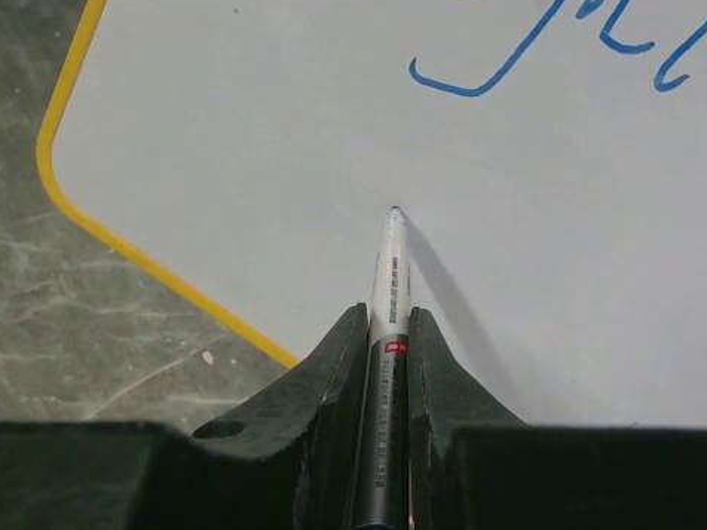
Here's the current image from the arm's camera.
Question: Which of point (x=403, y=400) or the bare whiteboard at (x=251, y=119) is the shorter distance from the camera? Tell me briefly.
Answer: Point (x=403, y=400).

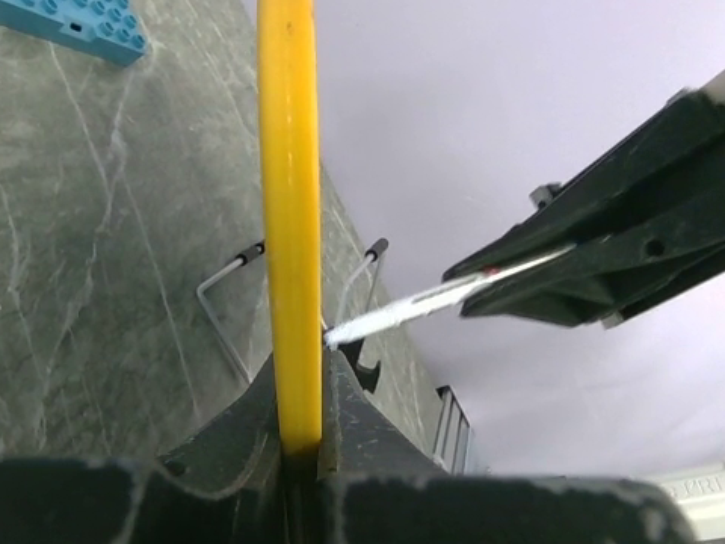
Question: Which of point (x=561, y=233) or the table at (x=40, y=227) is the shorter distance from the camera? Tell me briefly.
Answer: Point (x=561, y=233).

